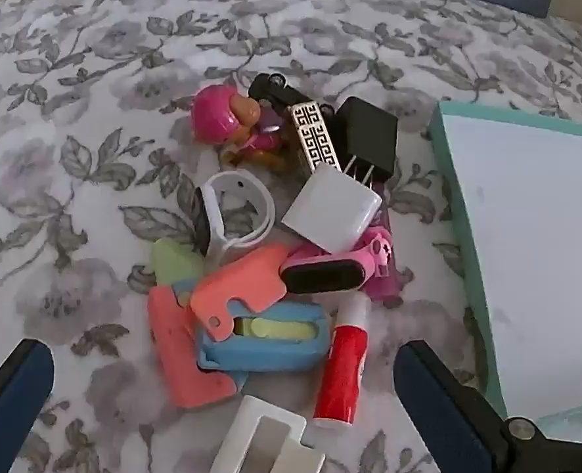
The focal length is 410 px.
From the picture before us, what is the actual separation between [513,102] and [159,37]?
354mm

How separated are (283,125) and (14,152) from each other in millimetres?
221

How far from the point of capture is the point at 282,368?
0.630 ft

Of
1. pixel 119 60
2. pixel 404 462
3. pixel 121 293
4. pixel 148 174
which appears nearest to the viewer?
pixel 404 462

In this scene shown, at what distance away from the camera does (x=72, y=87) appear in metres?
0.31

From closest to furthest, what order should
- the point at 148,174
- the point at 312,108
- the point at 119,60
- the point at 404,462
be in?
1. the point at 404,462
2. the point at 312,108
3. the point at 148,174
4. the point at 119,60

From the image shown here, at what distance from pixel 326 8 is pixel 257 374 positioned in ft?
1.22

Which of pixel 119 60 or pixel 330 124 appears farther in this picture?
pixel 119 60

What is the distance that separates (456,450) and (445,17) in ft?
1.54

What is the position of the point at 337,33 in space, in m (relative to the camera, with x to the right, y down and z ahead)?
(0.052, -0.198, 0.362)

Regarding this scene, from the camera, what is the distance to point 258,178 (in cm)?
26.9

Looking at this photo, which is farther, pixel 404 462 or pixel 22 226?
pixel 22 226

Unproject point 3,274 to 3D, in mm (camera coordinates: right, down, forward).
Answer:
(-189, 27, 218)

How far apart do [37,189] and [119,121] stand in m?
0.09

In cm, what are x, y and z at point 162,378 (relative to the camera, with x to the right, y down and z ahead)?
(-6.7, 7.7, 19.9)

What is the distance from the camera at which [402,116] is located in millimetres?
309

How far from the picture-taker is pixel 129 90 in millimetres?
308

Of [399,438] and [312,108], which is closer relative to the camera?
[399,438]

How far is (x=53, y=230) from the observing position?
238mm

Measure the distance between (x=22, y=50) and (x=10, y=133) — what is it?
14.9 cm

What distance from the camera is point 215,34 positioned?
353 mm

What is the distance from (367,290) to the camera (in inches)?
8.92

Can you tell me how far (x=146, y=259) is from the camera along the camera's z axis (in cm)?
23.4
